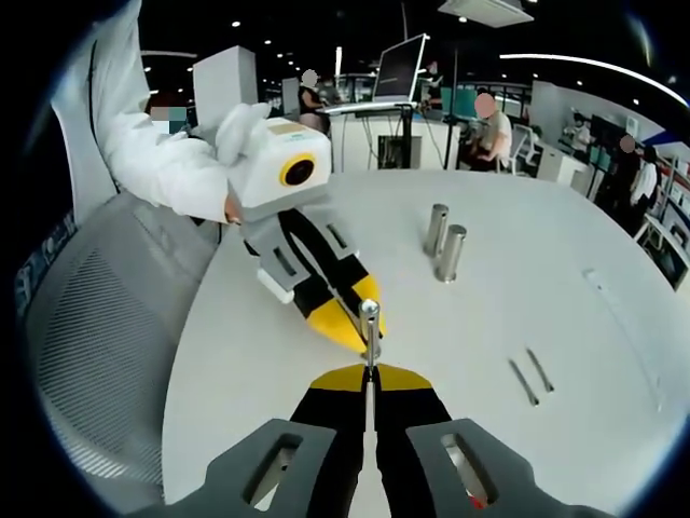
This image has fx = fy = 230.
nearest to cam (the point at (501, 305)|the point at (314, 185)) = point at (314, 185)
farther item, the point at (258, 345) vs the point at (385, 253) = point at (385, 253)
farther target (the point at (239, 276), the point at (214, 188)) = point at (239, 276)
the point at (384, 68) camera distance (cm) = 62.2
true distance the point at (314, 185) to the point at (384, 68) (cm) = 82.5
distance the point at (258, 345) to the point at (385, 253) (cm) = 18.3
